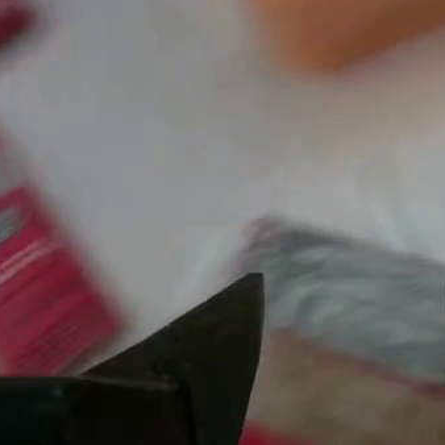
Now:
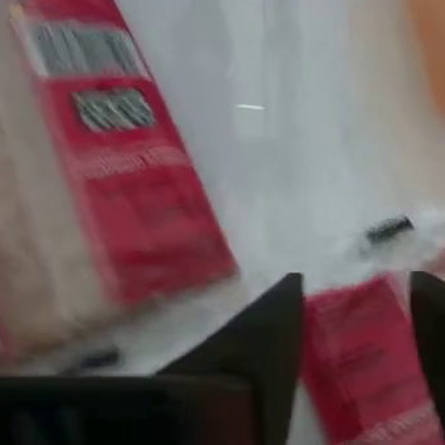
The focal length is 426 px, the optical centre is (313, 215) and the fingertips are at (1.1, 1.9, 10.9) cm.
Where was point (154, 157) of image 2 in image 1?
[23, 259]
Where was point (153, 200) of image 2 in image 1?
[27, 296]
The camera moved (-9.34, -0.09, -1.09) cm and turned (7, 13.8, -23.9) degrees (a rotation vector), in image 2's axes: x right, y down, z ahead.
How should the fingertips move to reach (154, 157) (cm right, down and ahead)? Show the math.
Match in image 1: (23, 259)
Lens distortion: small
Corrected for the turn = (23, 259) rotated by (-7, -13.8, 23.9) degrees = (-162, 151)
Parallax in x = -162 - 154 = -316 px
Pixels from centre = -162 - 313 = -475 px
Depth = (focal length * move right - pixels from centre * move ahead) / parallax = (426 * (-9.34) - (-475) * (-1.09)) / (-316) = (-3978.84 - 517.75) / (-316) = -4496.59 / (-316) = 14.2 cm
Right of the camera = (x - centre x) * depth / focal length = (154 - 313) * 14.2 / 426 = -5.3 cm
Down from the camera = (y - centre y) * depth / focal length = (157 - 215) * 14.2 / 426 = -1.9 cm
Offset = (right, down, depth) - fingertips = (-5.3, -1.9, 14.2) - (1.1, 1.9, 10.9) = (-6.4, -3.8, 3.3) cm
Between the fingers? no
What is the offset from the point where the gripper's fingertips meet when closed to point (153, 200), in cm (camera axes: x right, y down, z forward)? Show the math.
Match in image 1: (27, 296)
Lens distortion: small
Corrected for the turn = (27, 296) rotated by (-7, -13.8, 23.9) degrees = (-183, 195)
Parallax in x = -183 - 153 = -336 px
Pixels from centre = -183 - 313 = -496 px
Depth = (focal length * move right - pixels from centre * move ahead) / parallax = (426 * (-9.34) - (-496) * (-1.09)) / (-336) = (-3978.84 - 540.64) / (-336) = -4519.48 / (-336) = 13.5 cm
Right of the camera = (x - centre x) * depth / focal length = (153 - 313) * 13.5 / 426 = -5.1 cm
Down from the camera = (y - centre y) * depth / focal length = (200 - 215) * 13.5 / 426 = -0.5 cm
Offset = (right, down, depth) - fingertips = (-5.1, -0.5, 13.5) - (1.1, 1.9, 10.9) = (-6.2, -2.4, 2.6) cm
Between the fingers? no
